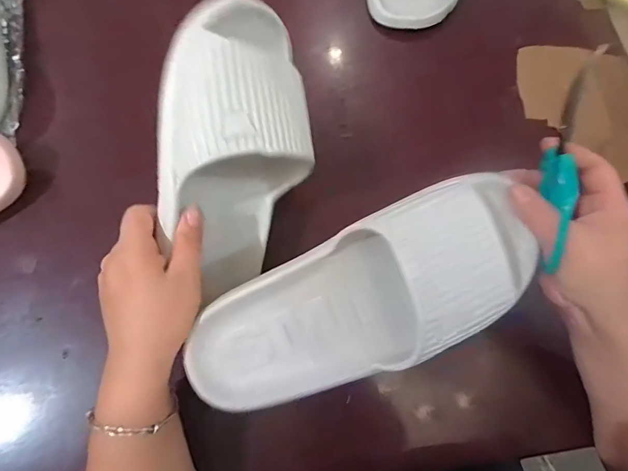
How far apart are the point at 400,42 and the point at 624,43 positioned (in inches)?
10.57

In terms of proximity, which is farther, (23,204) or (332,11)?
(332,11)

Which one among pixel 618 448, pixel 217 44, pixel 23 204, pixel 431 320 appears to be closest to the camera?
pixel 431 320

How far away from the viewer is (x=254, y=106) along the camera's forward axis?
278mm

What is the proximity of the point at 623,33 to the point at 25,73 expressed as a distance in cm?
67.5

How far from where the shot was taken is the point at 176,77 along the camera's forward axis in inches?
10.73

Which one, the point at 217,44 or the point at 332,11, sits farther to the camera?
the point at 332,11

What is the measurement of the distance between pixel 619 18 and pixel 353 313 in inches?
19.37

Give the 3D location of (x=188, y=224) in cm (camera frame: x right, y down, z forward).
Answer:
(-9.2, -0.8, 28.7)

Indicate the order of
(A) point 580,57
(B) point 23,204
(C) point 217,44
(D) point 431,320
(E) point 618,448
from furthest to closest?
(A) point 580,57
(B) point 23,204
(E) point 618,448
(C) point 217,44
(D) point 431,320

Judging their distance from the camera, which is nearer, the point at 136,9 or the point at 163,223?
the point at 163,223

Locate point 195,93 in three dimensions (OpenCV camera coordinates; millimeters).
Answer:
(-82, -98, 270)

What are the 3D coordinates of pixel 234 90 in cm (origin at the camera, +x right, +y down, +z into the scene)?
(-5.6, -10.2, 27.3)

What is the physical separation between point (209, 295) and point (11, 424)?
419 mm

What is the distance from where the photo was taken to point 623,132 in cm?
42.9

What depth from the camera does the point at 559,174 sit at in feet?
0.91

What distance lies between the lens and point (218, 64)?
27.1 cm

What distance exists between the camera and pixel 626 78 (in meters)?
0.45

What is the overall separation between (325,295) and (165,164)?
150 millimetres

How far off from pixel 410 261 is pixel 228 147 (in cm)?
14.4

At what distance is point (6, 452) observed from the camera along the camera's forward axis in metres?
0.49

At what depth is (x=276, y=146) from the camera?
0.28 metres

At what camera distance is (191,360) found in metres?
0.28
